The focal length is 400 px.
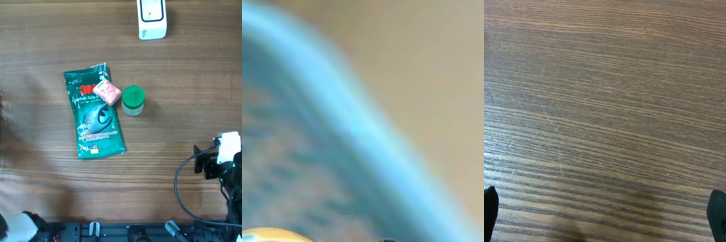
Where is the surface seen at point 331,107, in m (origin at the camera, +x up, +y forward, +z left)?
(0.006, 0.194, 0.016)

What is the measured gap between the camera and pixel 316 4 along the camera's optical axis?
486 millimetres

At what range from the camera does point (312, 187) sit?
22.5 cm

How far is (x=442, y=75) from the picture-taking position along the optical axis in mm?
491

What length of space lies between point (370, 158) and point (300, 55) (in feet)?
0.20

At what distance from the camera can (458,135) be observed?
51.4 cm

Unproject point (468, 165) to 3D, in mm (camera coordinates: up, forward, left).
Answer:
(-54, 524, -124)

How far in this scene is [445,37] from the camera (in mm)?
472

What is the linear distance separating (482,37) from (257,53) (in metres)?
0.32

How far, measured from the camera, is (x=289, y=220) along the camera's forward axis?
252 millimetres

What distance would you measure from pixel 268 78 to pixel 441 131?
35.4 centimetres

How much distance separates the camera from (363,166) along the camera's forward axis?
0.20 meters

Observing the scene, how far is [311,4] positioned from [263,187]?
297 mm

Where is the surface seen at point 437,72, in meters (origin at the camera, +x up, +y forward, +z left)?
(0.056, 0.493, -0.083)

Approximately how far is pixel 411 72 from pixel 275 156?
30.8 cm

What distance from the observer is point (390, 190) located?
0.19m

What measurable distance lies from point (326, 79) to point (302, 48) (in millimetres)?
19

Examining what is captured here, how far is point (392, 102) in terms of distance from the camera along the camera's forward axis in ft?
1.77
